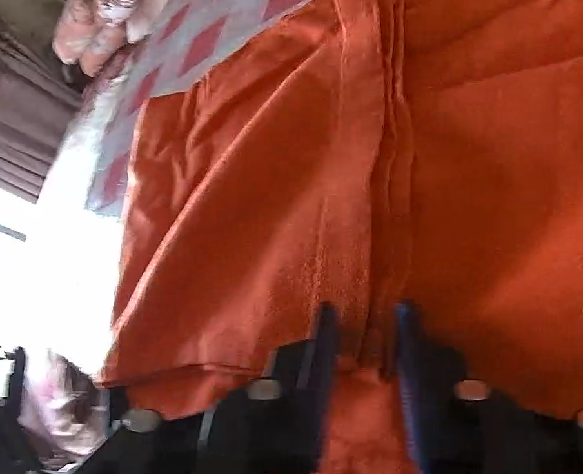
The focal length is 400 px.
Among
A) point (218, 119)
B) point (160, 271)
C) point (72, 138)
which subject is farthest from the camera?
point (72, 138)

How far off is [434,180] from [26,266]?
211.5 cm

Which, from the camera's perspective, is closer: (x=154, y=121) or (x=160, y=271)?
(x=160, y=271)

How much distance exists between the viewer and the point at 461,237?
11.0 centimetres

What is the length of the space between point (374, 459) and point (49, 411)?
1201 mm

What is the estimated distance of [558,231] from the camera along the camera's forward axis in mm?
90

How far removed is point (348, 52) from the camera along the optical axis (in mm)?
156

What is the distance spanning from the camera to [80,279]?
1.170 ft

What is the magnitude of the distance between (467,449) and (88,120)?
1.854 m

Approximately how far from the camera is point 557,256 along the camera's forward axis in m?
0.087

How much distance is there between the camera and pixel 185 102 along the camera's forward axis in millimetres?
261

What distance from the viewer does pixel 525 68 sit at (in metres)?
0.108

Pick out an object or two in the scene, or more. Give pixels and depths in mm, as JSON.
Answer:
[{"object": "pants", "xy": [554, 111], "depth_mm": 98}]

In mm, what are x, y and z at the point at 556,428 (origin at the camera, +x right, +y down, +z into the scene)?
(49, 38, 58)

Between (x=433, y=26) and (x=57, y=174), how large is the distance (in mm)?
1966

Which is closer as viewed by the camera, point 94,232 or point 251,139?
point 251,139

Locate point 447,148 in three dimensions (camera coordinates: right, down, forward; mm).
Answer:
(51, -29, 122)

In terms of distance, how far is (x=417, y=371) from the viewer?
0.080 metres
